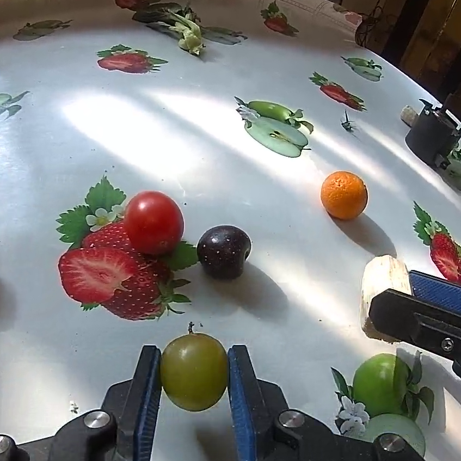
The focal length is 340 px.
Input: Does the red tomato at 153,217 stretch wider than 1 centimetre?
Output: yep
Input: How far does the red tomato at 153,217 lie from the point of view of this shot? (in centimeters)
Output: 15.9
